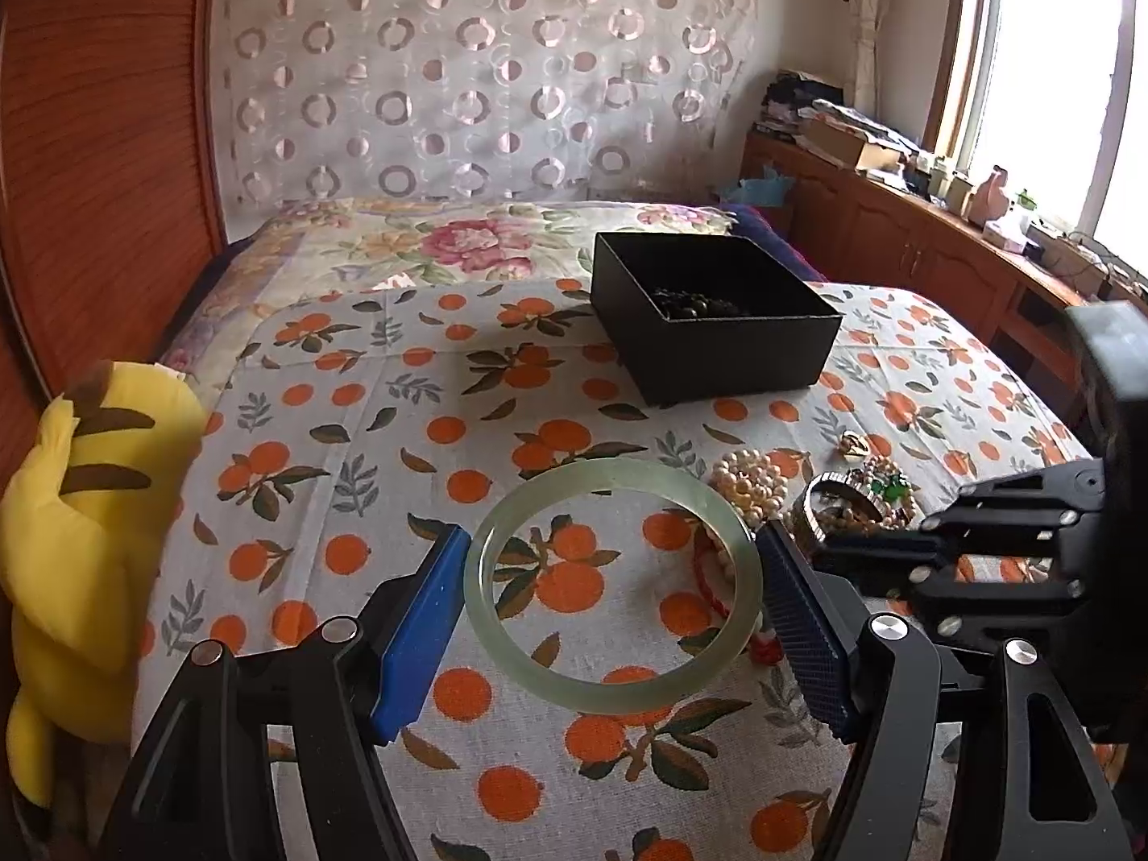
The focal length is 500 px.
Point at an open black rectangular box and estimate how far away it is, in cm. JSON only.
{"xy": [716, 331], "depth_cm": 26.1}
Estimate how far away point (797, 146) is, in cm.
183.2
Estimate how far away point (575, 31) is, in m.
1.588
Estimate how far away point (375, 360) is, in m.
0.287
